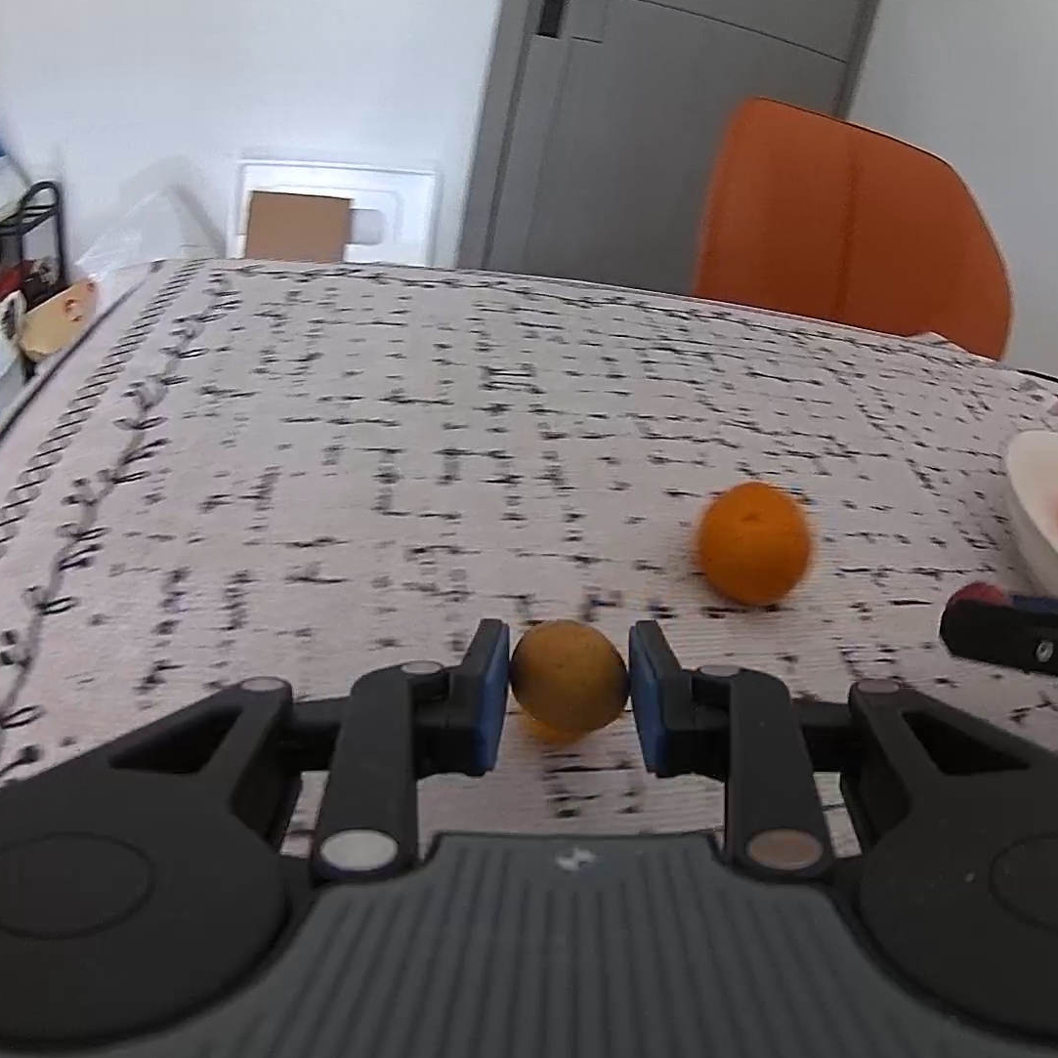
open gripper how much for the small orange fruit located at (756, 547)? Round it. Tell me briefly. It measures about 4cm.
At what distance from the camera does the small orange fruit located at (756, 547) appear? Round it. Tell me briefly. Looks like 24cm.
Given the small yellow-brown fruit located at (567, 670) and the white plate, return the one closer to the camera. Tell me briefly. the small yellow-brown fruit
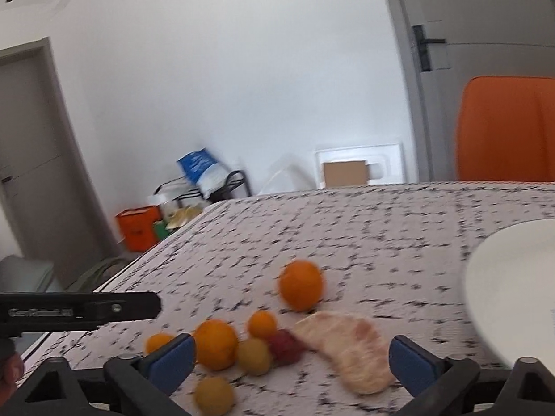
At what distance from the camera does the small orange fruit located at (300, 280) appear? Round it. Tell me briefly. Looks like 27cm.
